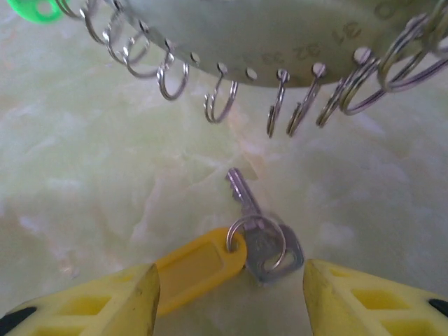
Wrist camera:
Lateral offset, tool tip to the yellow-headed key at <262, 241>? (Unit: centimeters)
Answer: Right: 1.4 cm.
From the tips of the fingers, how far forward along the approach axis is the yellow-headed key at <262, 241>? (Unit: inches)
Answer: 0.9 in.
